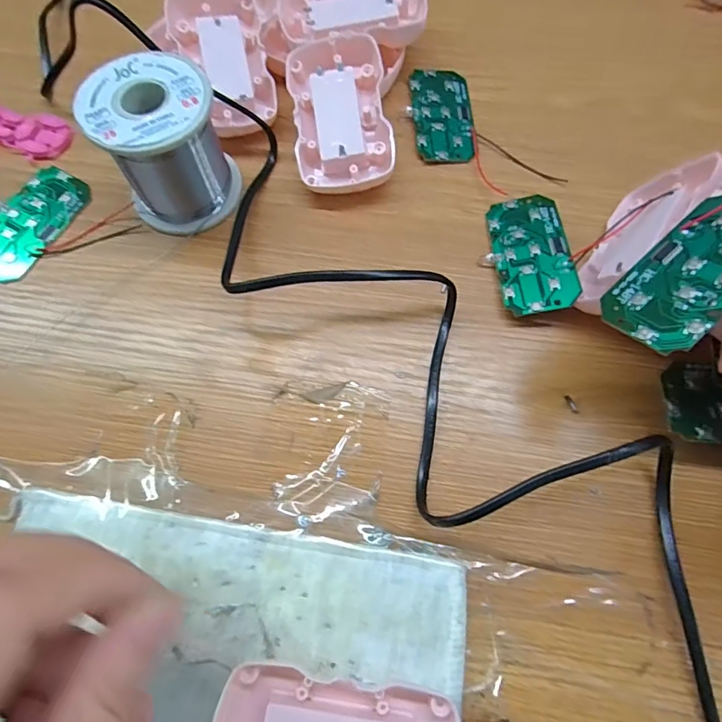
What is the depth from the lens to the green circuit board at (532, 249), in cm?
25.7
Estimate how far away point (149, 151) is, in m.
0.23
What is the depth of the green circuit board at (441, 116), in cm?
30.0
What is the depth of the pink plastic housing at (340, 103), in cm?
28.0
